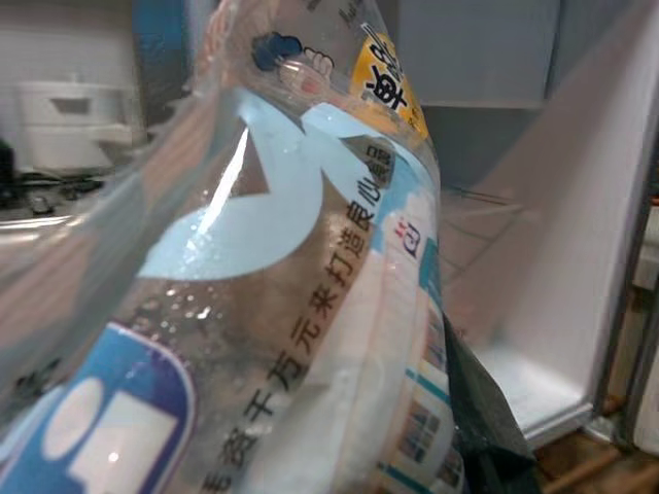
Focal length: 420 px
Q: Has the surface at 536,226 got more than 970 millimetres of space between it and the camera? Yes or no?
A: No.
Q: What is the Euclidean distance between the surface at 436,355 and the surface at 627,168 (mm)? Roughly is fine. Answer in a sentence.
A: The surface at 436,355 and the surface at 627,168 sit about 406 millimetres from each other.
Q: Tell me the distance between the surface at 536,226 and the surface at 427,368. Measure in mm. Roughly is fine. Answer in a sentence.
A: The distance of the surface at 536,226 from the surface at 427,368 is about 441 millimetres.
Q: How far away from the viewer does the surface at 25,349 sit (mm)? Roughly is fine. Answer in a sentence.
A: The photo places the surface at 25,349 at a depth of 61 millimetres.
